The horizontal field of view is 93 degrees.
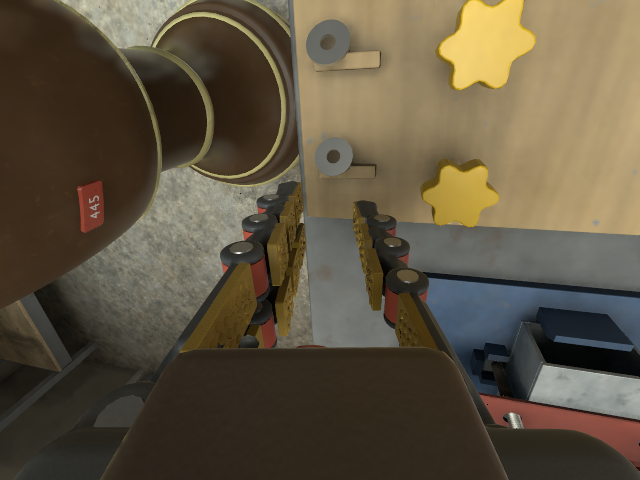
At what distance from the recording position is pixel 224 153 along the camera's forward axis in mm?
821

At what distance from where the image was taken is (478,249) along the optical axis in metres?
0.213

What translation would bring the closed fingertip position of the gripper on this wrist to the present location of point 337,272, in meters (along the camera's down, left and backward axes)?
(0.032, -0.010, -0.081)

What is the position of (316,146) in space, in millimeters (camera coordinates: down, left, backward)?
(-60, 2, -196)

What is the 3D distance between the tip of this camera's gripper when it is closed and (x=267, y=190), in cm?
106.6

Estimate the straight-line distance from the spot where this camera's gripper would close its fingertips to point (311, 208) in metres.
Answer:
0.052

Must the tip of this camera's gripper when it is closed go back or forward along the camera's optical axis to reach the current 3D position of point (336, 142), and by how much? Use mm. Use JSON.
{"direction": "forward", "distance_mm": 20}

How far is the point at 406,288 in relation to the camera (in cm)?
10.3

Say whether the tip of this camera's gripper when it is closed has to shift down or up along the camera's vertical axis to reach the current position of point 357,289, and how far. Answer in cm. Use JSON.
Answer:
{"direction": "down", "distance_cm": 4.6}

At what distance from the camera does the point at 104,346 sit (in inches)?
78.67

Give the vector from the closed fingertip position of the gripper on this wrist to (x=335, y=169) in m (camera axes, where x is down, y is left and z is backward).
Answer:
(-0.038, -0.005, -0.019)

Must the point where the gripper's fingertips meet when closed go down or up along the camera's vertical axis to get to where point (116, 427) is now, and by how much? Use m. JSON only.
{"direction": "down", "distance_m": 0.036}

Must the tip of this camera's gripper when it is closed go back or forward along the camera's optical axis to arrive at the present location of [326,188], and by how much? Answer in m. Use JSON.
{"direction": "forward", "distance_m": 0.038}

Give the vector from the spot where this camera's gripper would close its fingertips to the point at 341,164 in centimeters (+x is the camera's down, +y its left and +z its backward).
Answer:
(-4.1, -0.9, -1.9)

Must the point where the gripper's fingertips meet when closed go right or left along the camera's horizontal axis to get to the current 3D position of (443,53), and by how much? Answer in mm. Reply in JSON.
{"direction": "right", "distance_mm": 43}

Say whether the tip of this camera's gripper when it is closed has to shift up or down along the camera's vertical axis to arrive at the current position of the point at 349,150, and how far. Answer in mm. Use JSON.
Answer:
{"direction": "up", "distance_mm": 49}

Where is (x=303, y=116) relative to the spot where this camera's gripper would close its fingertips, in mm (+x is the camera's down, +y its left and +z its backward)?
(-71, 15, -21)

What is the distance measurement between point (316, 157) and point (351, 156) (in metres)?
0.022

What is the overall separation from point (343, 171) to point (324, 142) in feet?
0.073

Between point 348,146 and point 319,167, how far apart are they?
0.022 meters
